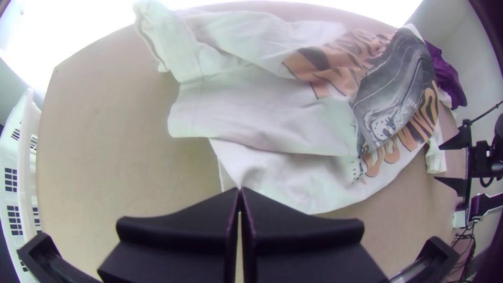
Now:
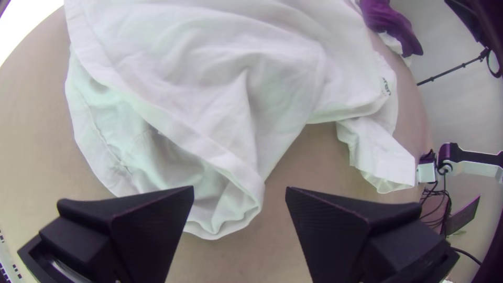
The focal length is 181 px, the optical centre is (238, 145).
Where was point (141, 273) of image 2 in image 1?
on the gripper
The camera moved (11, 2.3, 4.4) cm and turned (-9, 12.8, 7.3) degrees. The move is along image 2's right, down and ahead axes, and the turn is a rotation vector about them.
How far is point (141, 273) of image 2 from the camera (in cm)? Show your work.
Same point in image 1: it moves with the camera, so can't triangulate
Depth by eye ≈ 5.2 cm
